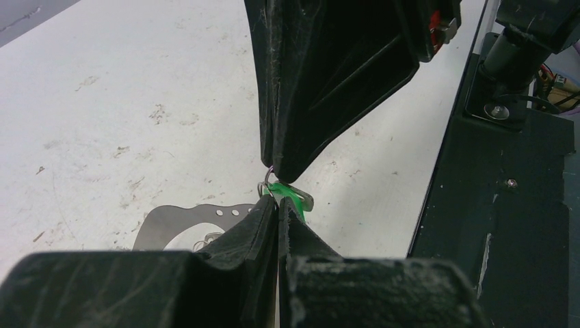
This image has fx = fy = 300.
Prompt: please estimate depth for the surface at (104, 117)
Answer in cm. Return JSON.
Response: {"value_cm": 39.9}

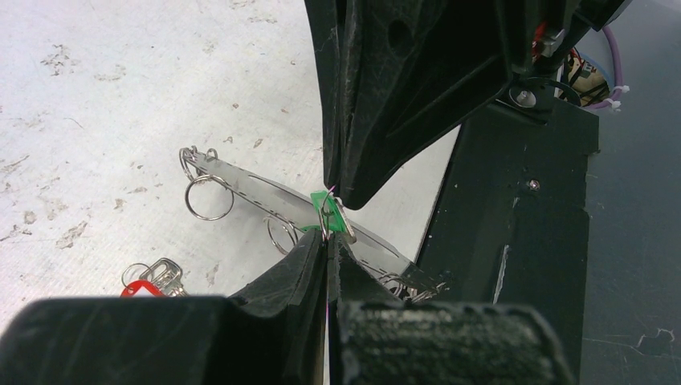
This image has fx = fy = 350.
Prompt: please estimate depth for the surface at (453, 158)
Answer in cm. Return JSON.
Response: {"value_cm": 32.2}

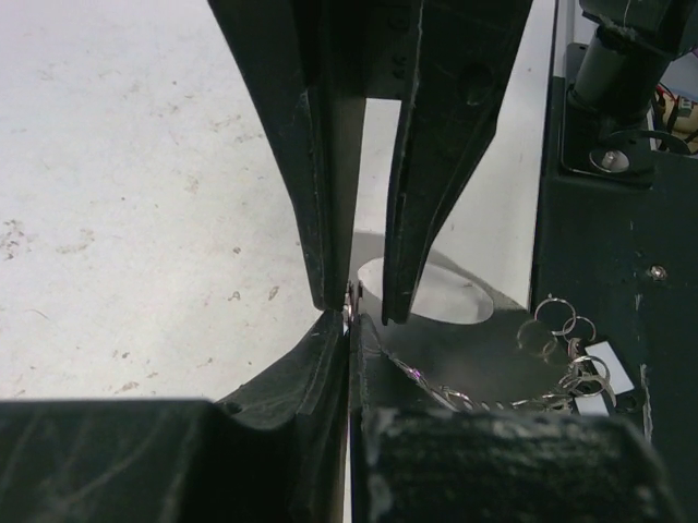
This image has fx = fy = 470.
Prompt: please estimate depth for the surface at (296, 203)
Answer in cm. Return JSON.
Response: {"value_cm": 13.2}

